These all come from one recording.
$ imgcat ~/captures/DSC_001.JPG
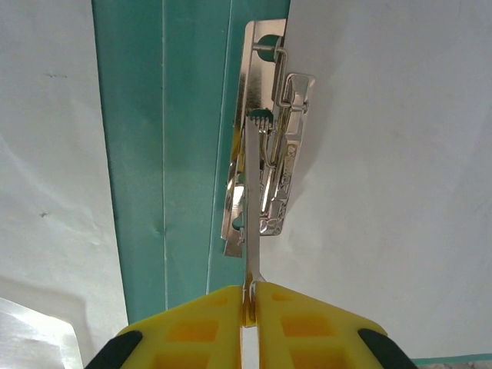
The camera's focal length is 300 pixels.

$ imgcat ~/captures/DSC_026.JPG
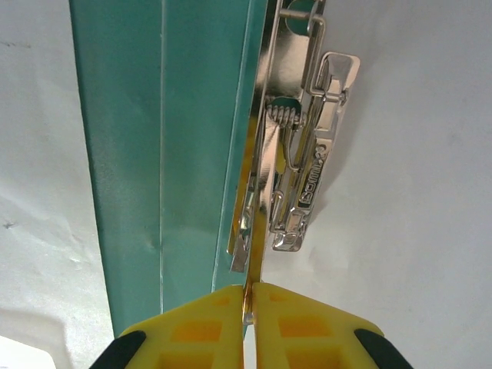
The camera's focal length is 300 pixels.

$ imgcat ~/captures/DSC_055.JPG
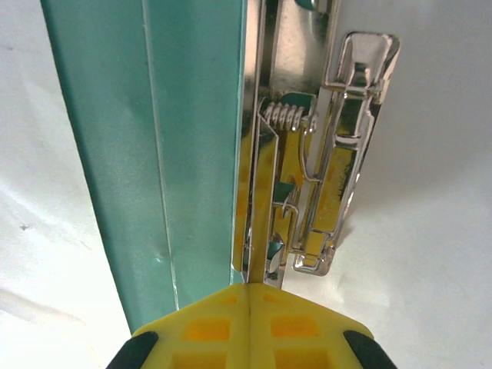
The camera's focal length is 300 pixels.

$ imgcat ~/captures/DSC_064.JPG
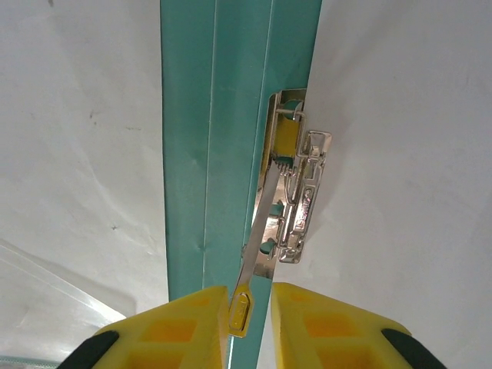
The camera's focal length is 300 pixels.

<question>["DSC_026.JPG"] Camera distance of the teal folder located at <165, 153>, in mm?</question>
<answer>Roughly 88 mm.</answer>
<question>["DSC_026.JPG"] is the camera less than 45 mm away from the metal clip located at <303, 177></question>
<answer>No.</answer>
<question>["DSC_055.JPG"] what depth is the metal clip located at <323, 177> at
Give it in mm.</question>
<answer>Roughly 74 mm.</answer>
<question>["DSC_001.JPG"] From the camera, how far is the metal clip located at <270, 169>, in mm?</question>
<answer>Roughly 112 mm.</answer>
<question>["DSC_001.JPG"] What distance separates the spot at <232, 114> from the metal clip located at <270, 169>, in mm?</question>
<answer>Roughly 24 mm.</answer>
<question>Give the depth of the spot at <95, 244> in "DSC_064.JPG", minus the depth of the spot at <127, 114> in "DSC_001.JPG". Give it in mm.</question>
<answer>58 mm.</answer>
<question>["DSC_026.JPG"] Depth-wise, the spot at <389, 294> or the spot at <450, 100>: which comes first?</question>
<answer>The spot at <450, 100>.</answer>
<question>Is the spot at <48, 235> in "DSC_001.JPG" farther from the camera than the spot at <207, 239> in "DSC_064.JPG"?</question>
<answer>No.</answer>
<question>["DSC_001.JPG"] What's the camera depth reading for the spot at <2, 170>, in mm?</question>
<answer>Roughly 106 mm.</answer>
